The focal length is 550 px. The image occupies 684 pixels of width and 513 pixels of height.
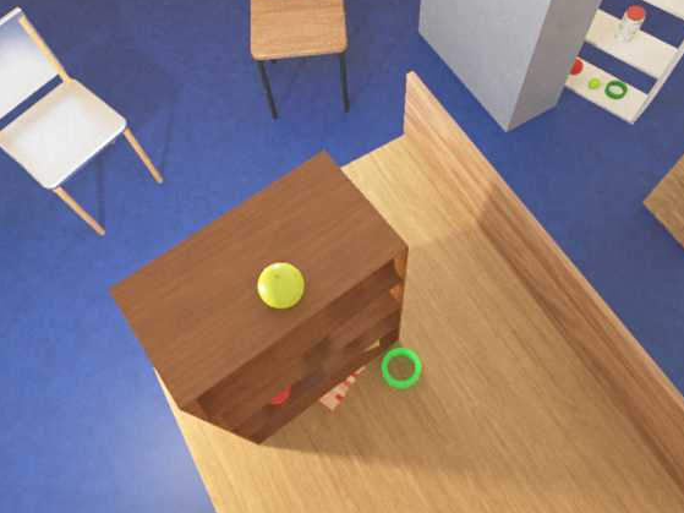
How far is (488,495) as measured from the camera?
4.405 feet

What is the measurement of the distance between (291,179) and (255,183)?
5.936 ft

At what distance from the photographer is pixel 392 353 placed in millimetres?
1475

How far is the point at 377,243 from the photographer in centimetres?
96.5

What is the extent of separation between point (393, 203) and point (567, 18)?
1.228 metres

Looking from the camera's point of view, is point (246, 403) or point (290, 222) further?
point (246, 403)

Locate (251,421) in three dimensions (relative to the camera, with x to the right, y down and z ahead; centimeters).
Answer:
(-21.2, 38.7, 129.9)

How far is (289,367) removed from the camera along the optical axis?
1.192 m

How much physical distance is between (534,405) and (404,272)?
63.0 centimetres

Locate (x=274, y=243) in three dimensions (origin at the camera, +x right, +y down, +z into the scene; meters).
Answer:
(-0.119, -0.024, 0.978)

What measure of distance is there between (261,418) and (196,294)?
0.476 m

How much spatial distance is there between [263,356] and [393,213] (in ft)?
2.496

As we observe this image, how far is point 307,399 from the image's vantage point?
1.459 m

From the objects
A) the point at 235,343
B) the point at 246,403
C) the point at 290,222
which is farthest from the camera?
the point at 246,403

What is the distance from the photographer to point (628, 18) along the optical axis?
2471 mm

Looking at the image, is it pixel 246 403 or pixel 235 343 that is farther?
pixel 246 403

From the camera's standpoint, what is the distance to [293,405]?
1.455 metres

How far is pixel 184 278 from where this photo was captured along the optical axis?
0.962 m

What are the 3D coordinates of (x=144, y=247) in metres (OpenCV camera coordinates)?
(-0.949, -0.041, 2.683)

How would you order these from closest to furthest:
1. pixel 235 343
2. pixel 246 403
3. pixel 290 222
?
pixel 235 343 → pixel 290 222 → pixel 246 403

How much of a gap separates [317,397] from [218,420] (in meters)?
0.411

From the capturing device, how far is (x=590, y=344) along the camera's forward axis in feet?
4.478

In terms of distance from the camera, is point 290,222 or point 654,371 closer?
point 290,222
